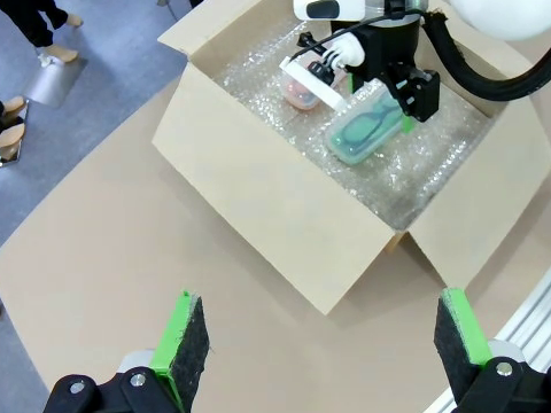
dist the pale green case @ (x=364, y=130) to the surface at (x=198, y=193), in cm?

24.0 cm.

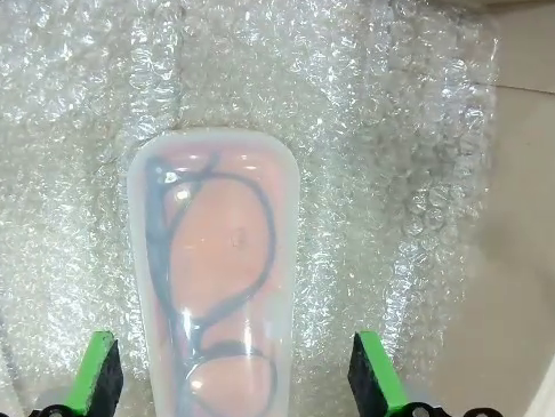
dist the surface at (x=170, y=134) to the surface at (x=545, y=35), in cm?

14.5 cm.

